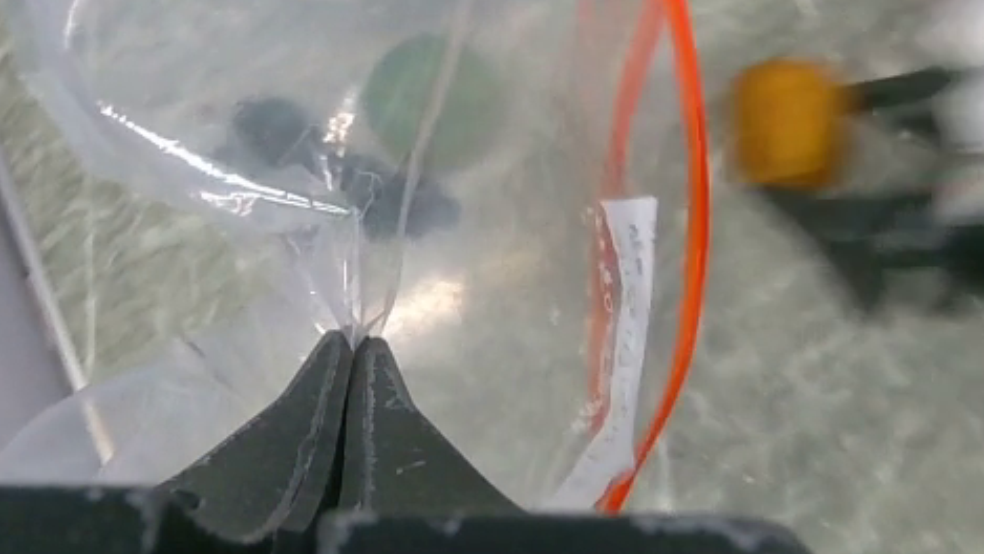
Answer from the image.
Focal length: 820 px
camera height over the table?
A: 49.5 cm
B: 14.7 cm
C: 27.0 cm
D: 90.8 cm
A
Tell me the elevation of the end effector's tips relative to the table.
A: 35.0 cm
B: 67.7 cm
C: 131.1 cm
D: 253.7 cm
A
